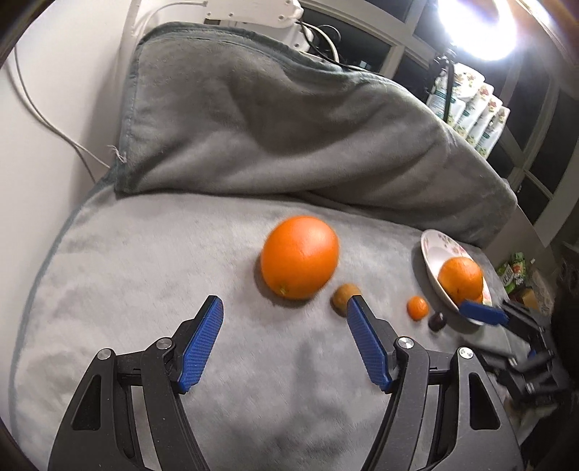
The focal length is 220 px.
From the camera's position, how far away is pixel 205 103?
199mm

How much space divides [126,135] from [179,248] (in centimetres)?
13.0

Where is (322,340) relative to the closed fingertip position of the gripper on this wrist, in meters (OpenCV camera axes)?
(0.031, 0.047, 0.038)

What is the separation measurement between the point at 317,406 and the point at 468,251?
0.51 meters

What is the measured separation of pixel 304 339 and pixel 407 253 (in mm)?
221

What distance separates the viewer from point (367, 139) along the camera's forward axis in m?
0.25

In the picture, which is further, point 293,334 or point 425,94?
point 425,94

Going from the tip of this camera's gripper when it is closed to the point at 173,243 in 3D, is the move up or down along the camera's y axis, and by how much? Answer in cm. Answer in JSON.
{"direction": "up", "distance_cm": 3.2}

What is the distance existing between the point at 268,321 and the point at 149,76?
0.27m

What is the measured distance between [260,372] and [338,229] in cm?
19.9

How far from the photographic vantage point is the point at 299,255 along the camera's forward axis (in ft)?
0.53

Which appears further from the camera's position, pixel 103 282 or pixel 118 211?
pixel 118 211

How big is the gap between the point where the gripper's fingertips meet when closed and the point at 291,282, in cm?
3.1

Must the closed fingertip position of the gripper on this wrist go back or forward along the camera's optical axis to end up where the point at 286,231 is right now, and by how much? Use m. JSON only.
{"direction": "forward", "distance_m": 0.041}

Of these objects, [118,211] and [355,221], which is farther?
[355,221]

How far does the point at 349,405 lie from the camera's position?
0.13m

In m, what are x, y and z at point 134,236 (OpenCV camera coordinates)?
(-0.142, -0.004, 0.175)

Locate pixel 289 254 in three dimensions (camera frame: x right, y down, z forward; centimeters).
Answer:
(0.3, 1.0, 16.1)

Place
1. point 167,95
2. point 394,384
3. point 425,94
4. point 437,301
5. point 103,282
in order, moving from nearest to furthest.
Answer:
1. point 394,384
2. point 103,282
3. point 167,95
4. point 437,301
5. point 425,94

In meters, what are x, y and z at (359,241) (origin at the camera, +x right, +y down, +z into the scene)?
(0.095, 0.001, 0.275)

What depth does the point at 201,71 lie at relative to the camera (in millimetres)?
173

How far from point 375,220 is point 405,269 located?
9.4 cm

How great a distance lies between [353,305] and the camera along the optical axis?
109 mm

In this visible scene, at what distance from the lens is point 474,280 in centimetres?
19.4

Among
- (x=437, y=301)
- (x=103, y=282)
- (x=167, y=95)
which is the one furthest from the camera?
(x=437, y=301)

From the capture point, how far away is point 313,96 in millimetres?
189

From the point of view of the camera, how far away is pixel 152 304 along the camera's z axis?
14.1 centimetres
